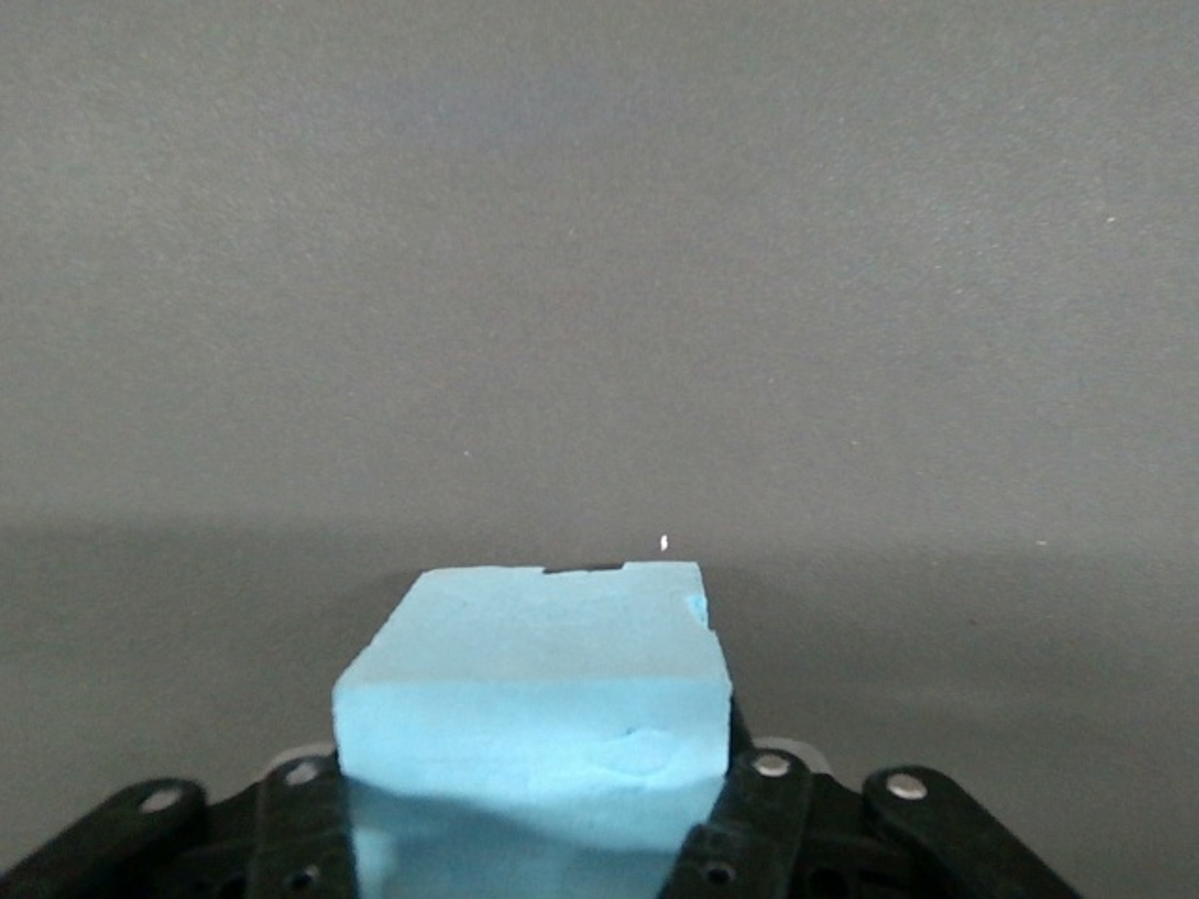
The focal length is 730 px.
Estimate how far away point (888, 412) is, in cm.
17.6
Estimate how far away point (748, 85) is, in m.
0.169
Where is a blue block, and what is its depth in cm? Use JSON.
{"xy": [531, 720], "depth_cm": 10.9}
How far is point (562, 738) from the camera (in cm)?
11.0
